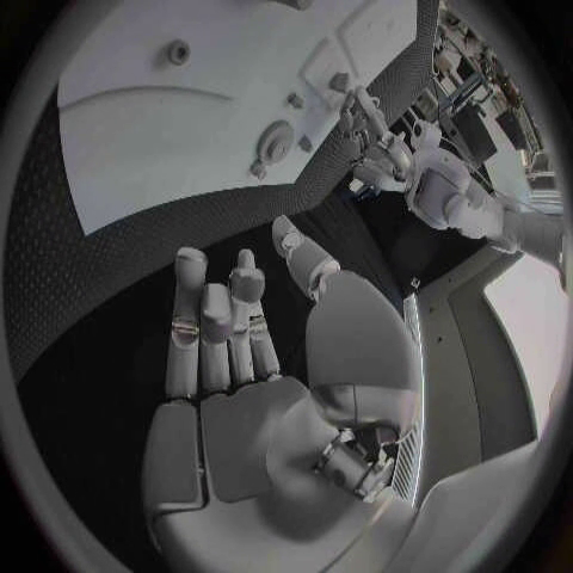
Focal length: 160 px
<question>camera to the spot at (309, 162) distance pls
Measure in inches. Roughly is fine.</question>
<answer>13 inches</answer>
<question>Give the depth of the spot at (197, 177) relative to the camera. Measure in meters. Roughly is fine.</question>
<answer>0.16 meters</answer>
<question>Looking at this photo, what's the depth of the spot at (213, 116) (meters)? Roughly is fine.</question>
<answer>0.11 meters</answer>
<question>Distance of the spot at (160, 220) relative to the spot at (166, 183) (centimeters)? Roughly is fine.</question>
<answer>5 centimeters</answer>
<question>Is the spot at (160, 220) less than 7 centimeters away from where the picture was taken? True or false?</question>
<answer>False</answer>
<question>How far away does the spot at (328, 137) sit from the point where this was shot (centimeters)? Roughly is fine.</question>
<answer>29 centimeters</answer>
